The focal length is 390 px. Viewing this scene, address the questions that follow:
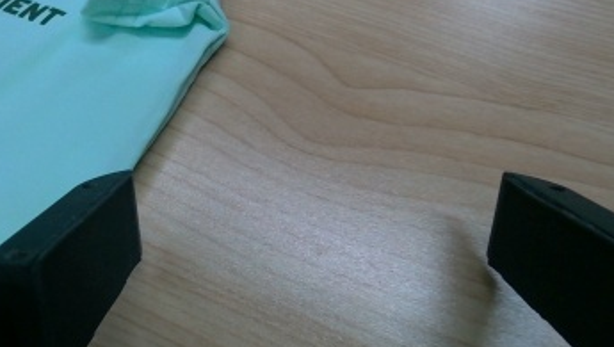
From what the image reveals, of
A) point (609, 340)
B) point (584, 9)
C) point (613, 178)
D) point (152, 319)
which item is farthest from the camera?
point (584, 9)

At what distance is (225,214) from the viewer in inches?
4.34

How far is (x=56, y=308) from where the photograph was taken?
0.06 m

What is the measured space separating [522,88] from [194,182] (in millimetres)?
111

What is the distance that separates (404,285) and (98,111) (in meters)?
0.11

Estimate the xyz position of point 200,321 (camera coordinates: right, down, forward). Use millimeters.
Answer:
(-27, 38, 98)

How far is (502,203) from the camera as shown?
85 millimetres

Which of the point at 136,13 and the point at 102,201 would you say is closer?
the point at 102,201

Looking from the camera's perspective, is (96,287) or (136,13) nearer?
(96,287)

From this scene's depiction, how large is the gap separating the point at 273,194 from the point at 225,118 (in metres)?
0.03

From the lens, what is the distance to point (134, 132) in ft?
0.39

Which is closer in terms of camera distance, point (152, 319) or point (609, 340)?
point (609, 340)

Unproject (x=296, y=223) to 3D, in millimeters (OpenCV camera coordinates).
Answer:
(-3, 14, 110)

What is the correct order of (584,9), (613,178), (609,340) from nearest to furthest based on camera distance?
(609,340), (613,178), (584,9)

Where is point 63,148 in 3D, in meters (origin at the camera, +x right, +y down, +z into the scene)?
(-0.077, -0.008, 0.116)

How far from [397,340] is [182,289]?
0.06 m

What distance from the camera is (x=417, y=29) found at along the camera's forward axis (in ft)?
0.47

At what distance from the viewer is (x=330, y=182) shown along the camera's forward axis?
11.5cm

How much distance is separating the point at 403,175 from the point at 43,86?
123mm

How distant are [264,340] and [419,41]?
0.364 ft

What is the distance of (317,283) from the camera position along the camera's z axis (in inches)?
4.05

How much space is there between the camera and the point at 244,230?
0.356 feet

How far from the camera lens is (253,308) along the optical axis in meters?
0.10
